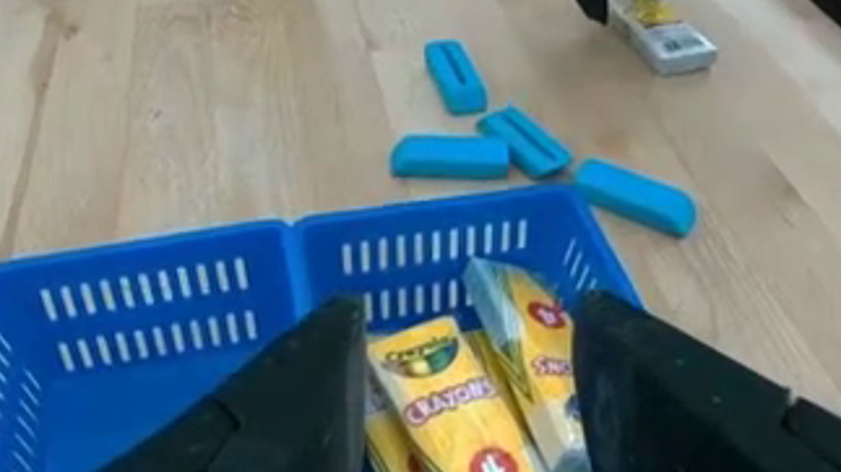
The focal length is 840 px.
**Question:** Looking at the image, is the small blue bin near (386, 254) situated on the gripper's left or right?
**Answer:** left

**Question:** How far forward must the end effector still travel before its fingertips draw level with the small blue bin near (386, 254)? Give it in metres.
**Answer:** 0.202 metres

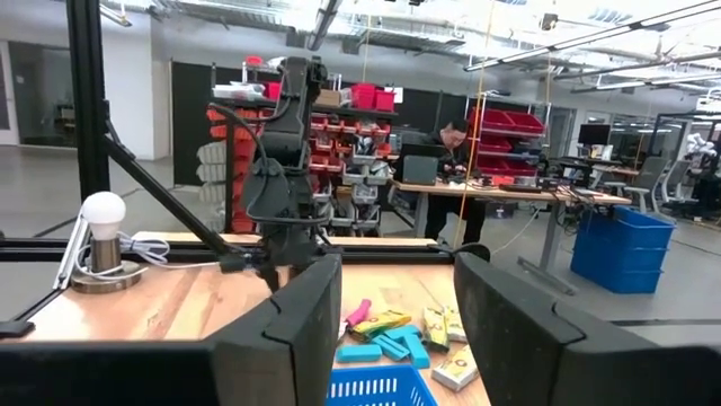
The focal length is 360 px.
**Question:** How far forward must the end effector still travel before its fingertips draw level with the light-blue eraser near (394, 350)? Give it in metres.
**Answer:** 0.290 metres

